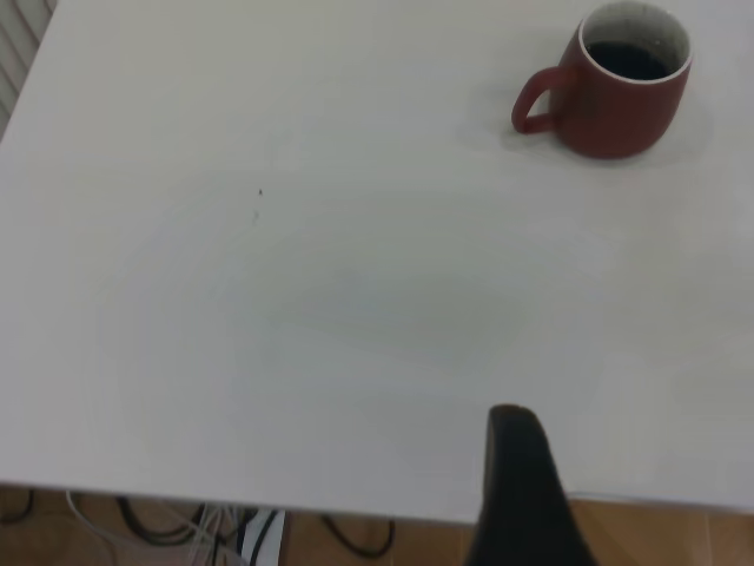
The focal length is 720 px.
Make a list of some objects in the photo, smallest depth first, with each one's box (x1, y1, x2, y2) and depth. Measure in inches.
- red mug: [511, 0, 692, 158], 19.3 in
- white cable: [187, 505, 219, 566], 55.2 in
- black cable: [115, 498, 205, 547], 55.3 in
- white cable: [66, 491, 246, 565], 55.6 in
- black cable: [0, 489, 34, 526], 56.7 in

